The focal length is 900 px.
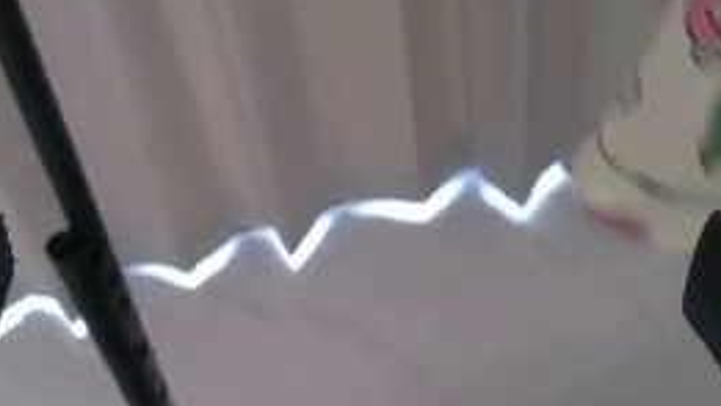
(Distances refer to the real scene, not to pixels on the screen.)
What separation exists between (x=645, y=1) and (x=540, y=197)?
0.343m

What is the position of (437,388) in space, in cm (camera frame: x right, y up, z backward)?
(10.7, -26.8, -128.9)

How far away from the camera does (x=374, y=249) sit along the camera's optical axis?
1479 mm

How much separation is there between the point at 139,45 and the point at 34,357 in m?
0.511

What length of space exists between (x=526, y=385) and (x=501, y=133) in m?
0.433

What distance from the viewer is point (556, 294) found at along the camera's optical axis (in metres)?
1.396

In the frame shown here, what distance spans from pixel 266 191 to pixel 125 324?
0.928 metres

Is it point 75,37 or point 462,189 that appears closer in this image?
point 75,37

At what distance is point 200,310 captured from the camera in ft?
4.632

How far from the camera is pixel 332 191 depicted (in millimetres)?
1538

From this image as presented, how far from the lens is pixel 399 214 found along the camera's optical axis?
5.021 feet

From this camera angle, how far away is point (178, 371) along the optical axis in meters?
1.330

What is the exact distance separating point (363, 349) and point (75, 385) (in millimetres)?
437

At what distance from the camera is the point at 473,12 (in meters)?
1.384

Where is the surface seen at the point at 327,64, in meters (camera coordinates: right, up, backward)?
(-0.055, 0.204, -1.365)

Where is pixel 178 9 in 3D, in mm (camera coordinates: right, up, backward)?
(-249, 259, -1213)

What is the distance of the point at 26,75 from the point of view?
1.398ft

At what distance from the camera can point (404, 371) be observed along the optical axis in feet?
4.304

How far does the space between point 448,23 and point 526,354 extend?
1.674 ft
